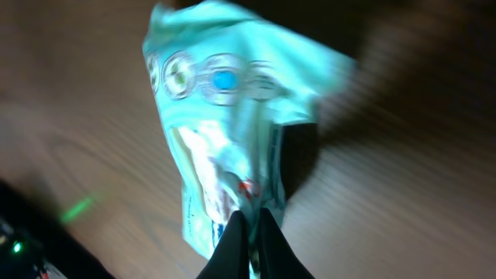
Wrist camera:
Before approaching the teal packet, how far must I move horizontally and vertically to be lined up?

0.1 cm to the left and 5.5 cm up

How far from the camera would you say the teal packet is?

8.7 cm

